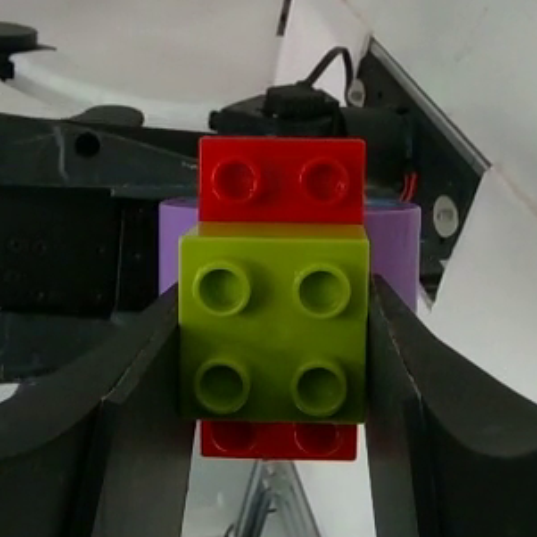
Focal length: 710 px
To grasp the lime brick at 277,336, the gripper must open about 0.031 metres.
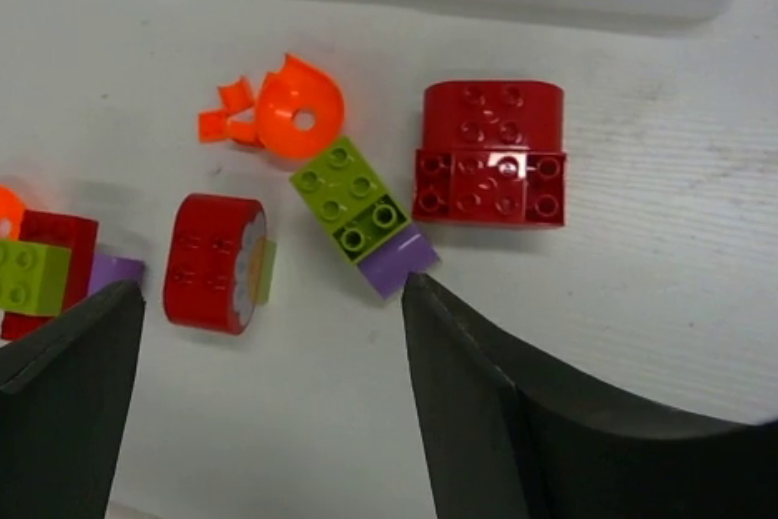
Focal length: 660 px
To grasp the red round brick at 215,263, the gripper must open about 0.044 metres.
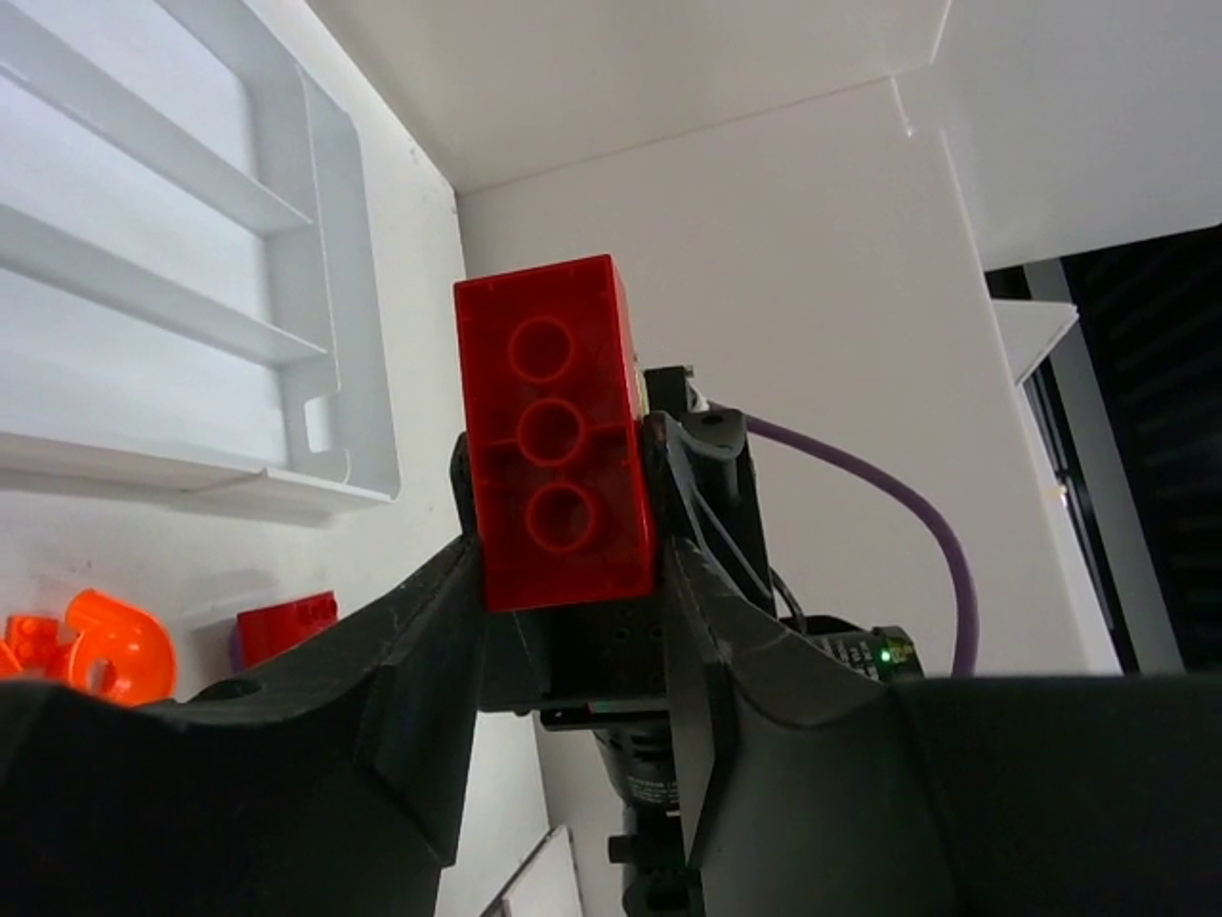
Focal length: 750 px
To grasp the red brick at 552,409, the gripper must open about 0.033 metres.
